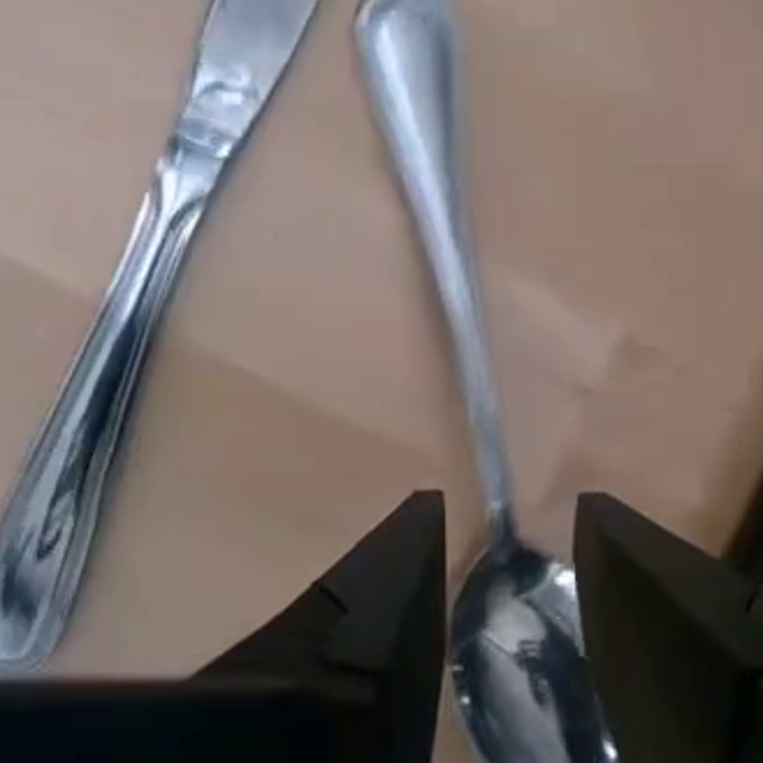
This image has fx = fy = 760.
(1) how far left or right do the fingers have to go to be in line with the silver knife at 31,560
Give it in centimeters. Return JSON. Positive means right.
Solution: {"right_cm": -9.3}
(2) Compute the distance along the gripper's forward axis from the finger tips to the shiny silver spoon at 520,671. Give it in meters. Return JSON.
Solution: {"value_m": 0.046}
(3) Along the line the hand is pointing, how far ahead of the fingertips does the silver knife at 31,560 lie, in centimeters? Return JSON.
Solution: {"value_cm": 3.4}
